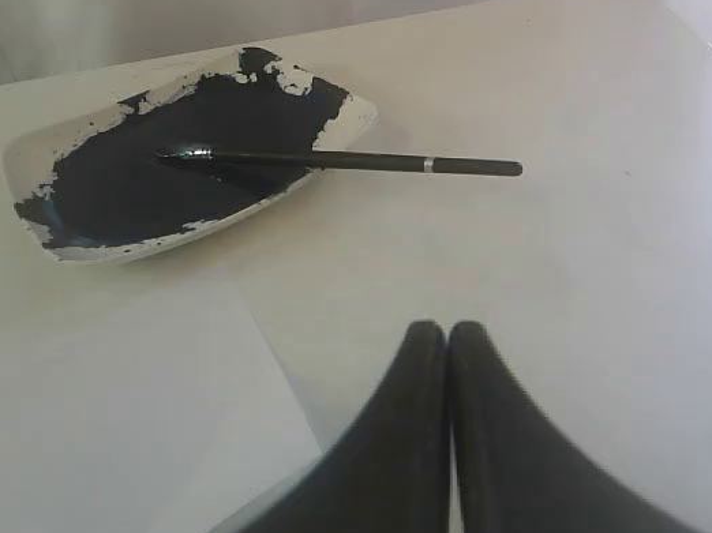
Please estimate how far the white paper seen at column 123, row 402 lies ahead of the gripper tips along its pointing axis. Give it in cm. A rough figure will do. Number only.

18

Please estimate how far the white paint dish seen at column 341, row 113 lies ahead of the gripper tips along its pointing axis. Give it in cm. A rough figure will do. Number only.

42

Please estimate how far the black-handled brush seen at column 356, row 162 lies ahead of the gripper tips along its pointing axis. Give it in cm. A rough figure will do. Number only.

31

left or right of the gripper, the white paint dish seen at column 341, row 113?

left

Operator question: is the white paper seen at column 123, row 402 to the gripper's left in this view? Return a boolean.

True

For alignment with the black-handled brush seen at column 356, row 162, what lateral step should the arm take, in cm? A rough figure will do.

left 5

